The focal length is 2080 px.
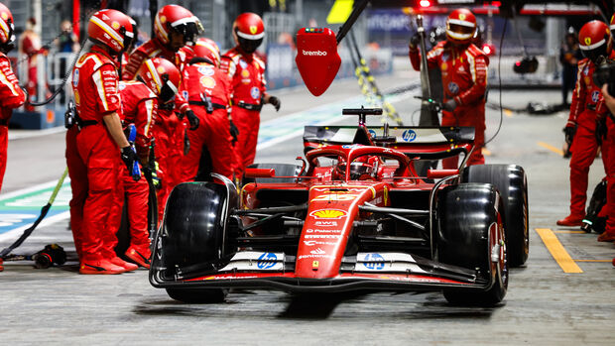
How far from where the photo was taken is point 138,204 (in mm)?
17234

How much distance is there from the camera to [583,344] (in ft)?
38.1

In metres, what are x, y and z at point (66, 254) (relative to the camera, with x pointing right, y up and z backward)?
(-2.13, -0.72, -18.42)

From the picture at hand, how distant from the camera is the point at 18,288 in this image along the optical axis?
1526cm

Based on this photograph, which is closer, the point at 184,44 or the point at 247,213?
the point at 247,213

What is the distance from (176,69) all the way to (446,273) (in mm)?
6808

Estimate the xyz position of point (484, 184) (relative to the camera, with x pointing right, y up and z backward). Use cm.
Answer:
(119, -8, -1404)

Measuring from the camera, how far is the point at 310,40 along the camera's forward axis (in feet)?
57.7

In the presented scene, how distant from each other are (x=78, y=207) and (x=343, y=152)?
2897 mm

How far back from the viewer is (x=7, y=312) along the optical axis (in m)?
13.4

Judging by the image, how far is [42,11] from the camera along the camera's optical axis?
6037cm

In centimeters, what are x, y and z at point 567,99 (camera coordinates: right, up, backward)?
(799, 225, -6394)

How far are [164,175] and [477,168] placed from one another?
3.97 metres

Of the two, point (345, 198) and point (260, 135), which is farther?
point (260, 135)

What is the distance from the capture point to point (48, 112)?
4584 centimetres

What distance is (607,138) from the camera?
2048 cm

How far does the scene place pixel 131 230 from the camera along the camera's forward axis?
1728 centimetres

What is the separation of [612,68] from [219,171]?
961 cm

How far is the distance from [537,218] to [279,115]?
108 ft

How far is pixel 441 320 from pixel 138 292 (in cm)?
291

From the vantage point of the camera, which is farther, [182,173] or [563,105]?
[563,105]

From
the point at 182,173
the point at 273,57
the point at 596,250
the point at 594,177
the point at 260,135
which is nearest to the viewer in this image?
the point at 596,250

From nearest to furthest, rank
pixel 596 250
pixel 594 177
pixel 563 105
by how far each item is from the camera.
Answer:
1. pixel 596 250
2. pixel 594 177
3. pixel 563 105
